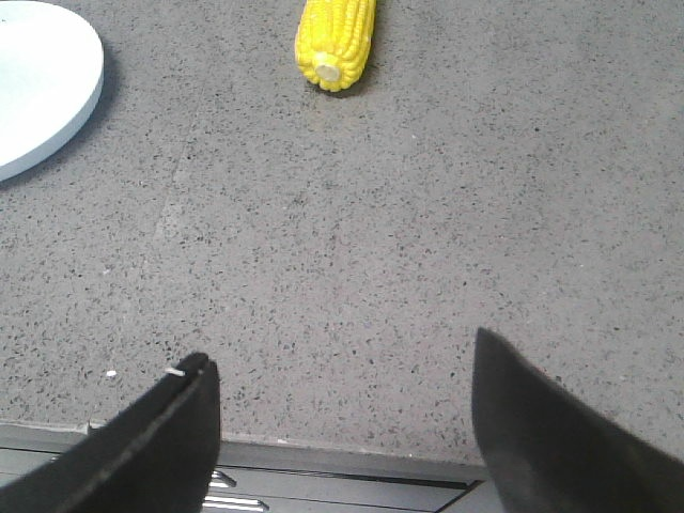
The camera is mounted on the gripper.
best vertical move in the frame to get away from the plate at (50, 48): down
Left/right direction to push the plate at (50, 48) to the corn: right.
